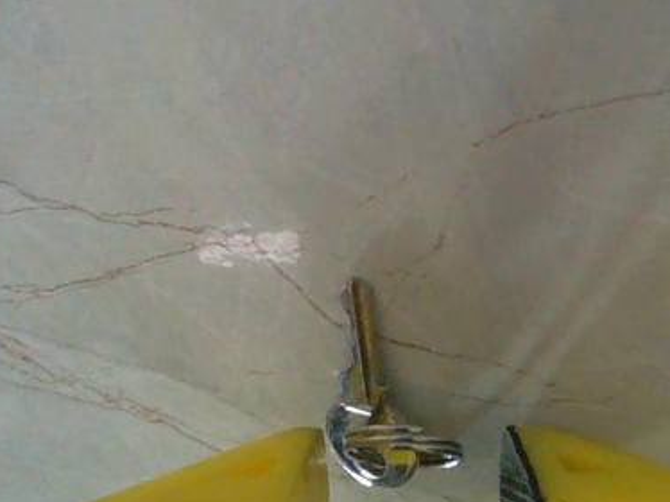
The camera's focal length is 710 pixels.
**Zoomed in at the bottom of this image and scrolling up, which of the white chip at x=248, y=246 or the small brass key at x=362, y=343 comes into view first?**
the small brass key

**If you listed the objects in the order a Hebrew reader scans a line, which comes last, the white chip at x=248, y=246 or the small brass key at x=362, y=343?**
the white chip

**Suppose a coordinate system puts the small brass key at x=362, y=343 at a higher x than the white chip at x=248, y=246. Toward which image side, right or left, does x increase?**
right

